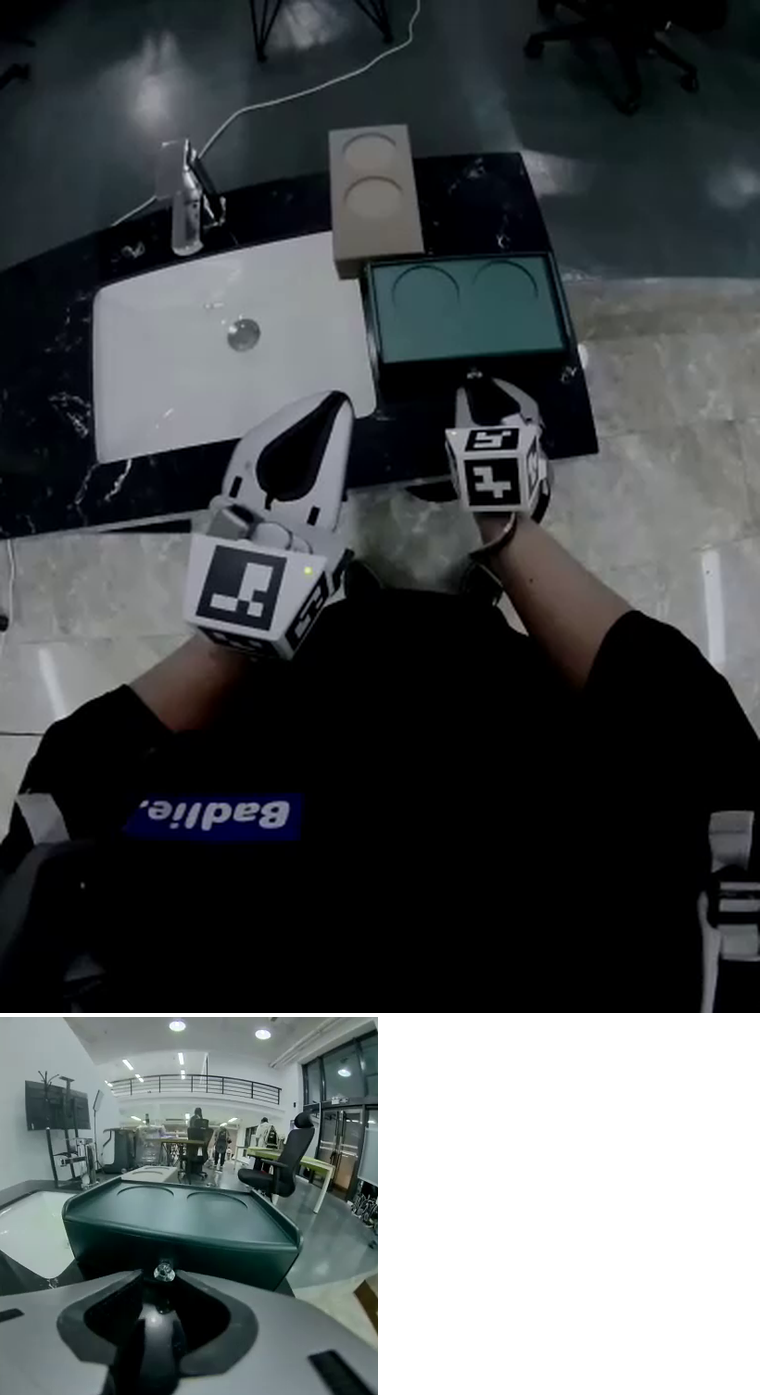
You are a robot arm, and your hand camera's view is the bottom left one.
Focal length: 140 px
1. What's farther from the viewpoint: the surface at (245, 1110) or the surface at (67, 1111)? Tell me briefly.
That's the surface at (245, 1110).
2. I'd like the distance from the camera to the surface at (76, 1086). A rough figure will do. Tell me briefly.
About 1.4 meters from the camera.
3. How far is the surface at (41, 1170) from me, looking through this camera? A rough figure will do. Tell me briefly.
About 1.2 meters from the camera.
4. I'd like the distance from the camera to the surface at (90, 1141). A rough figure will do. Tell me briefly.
0.4 meters or so.
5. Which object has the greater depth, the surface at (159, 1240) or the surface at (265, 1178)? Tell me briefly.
The surface at (265, 1178).
